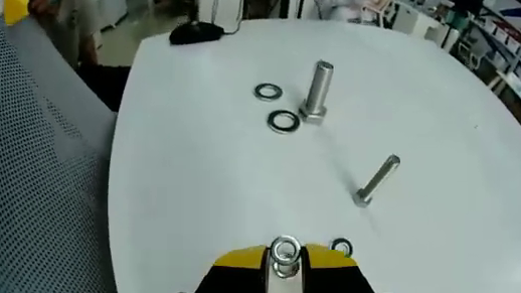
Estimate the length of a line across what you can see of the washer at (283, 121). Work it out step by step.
Actual size: about 3.5 cm
Edges: (268, 121), (300, 121)
Apparent size = 300 - 268 = 32 px
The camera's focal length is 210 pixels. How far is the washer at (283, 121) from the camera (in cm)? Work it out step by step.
Depth = focal length * actual size / apparent size = 210 * 3.5 / 32 = 23.0 cm
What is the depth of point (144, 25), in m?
2.488
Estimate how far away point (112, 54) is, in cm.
184.3
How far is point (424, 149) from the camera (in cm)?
23.2
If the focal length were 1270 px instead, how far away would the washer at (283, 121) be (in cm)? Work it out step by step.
Depth = focal length * actual size / apparent size = 1270 * 3.5 / 32 = 138.9 cm
